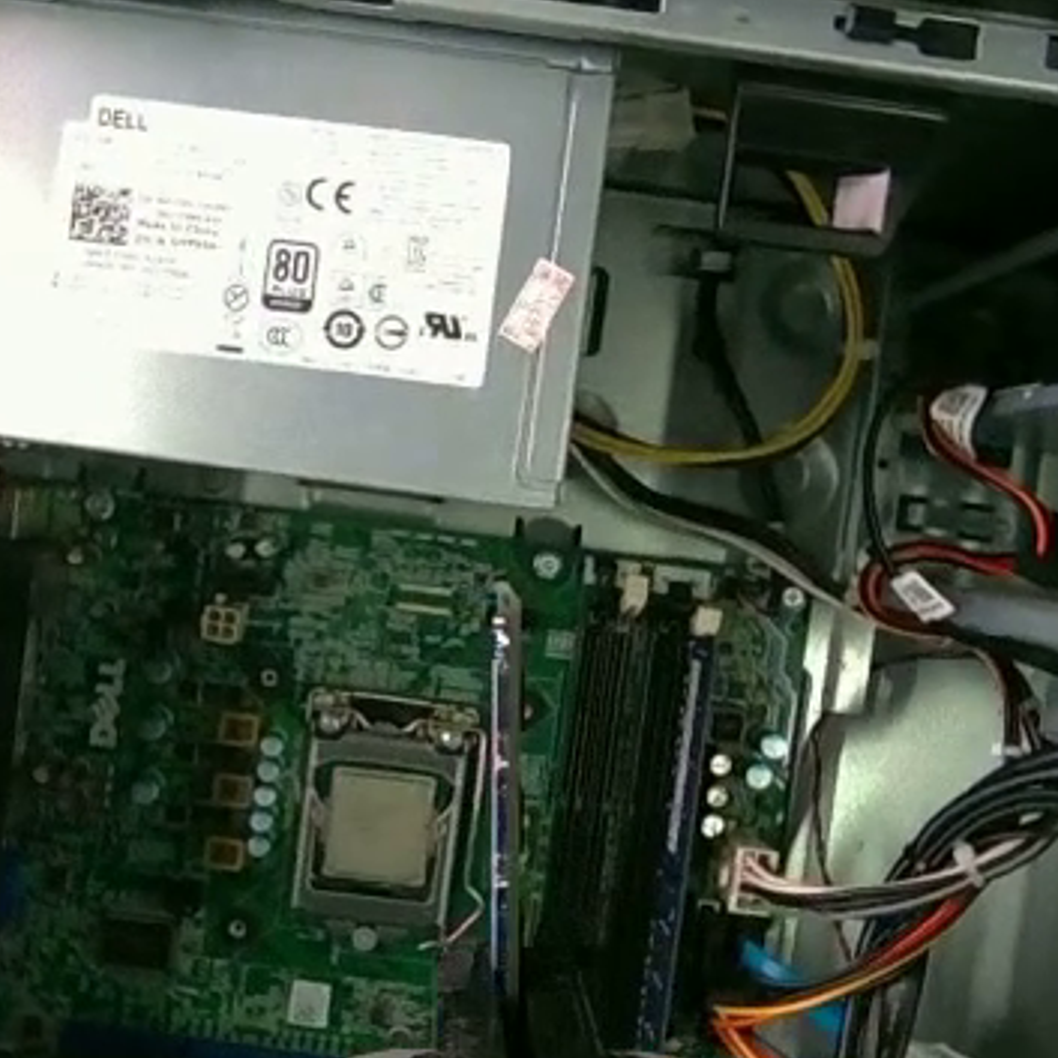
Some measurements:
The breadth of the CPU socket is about 46 mm.
